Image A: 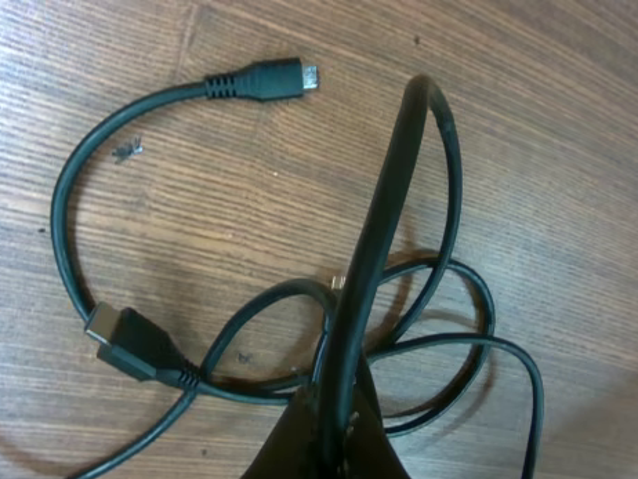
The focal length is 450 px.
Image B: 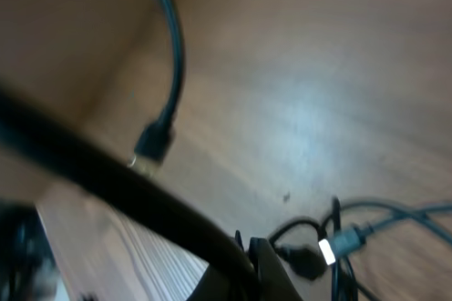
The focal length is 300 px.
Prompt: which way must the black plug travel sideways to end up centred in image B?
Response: left

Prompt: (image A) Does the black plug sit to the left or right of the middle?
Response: left

